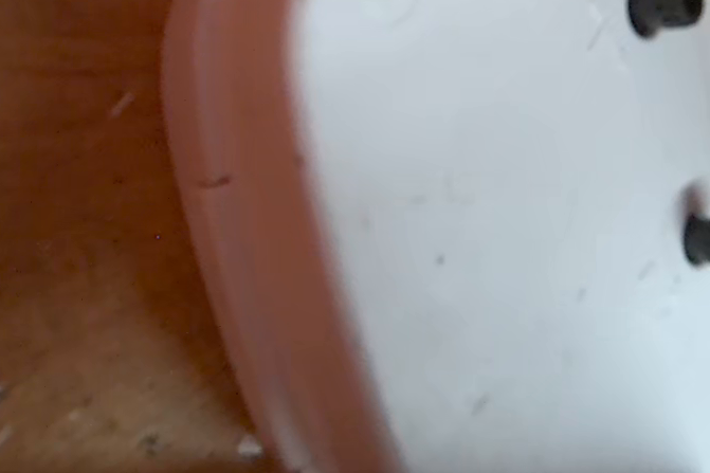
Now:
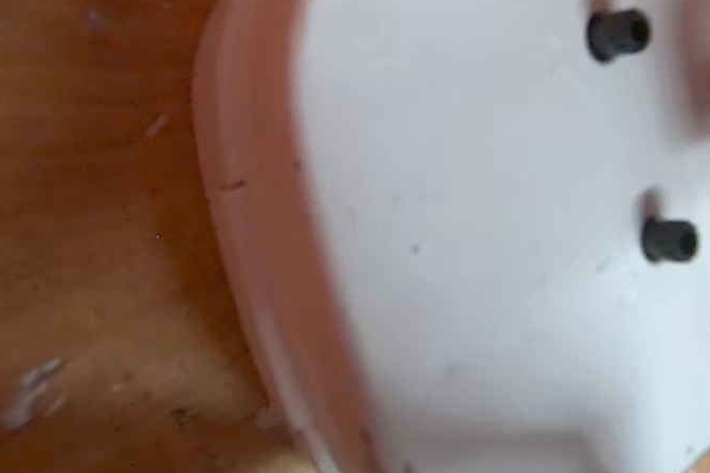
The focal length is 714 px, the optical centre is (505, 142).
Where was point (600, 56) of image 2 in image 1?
[642, 31]
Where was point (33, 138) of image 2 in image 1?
out of view
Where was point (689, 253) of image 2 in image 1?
out of view
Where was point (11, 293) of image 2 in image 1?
out of view
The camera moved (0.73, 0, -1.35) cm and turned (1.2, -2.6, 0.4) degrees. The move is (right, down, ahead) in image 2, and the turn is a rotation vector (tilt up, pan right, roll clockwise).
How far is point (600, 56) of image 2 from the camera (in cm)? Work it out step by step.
Same point in image 1: (642, 31)
Lens distortion: small, but non-square pixels can throw off triangulation
Estimated depth ≈ 9.9 cm
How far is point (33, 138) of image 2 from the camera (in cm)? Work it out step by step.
Same point in image 1: out of view, so can't triangulate
Estimated depth ≈ 9.1 cm
